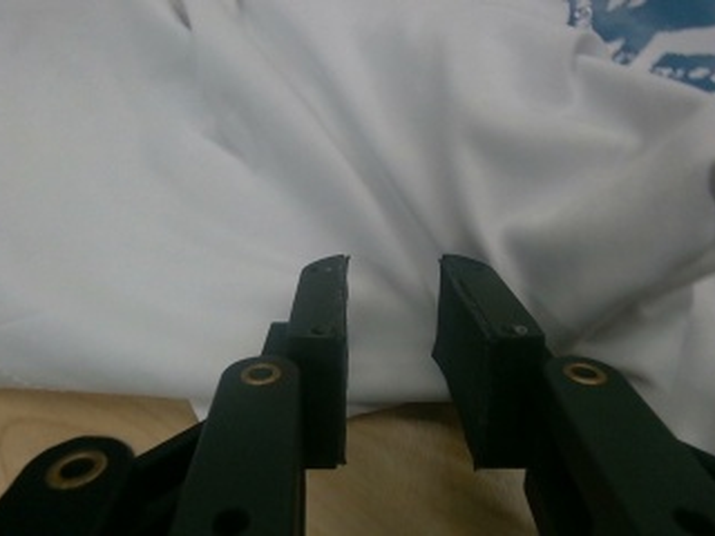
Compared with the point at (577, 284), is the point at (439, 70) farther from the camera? Yes
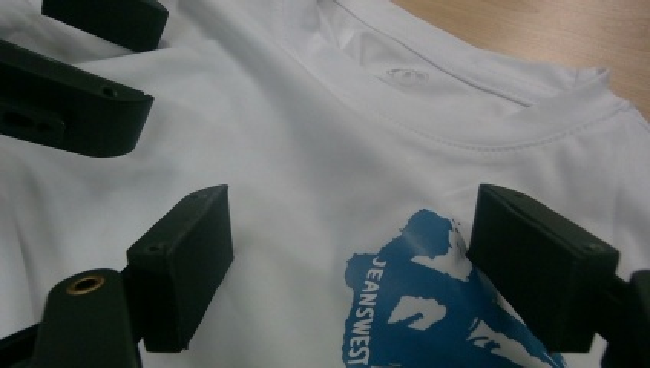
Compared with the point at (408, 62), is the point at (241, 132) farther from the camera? No
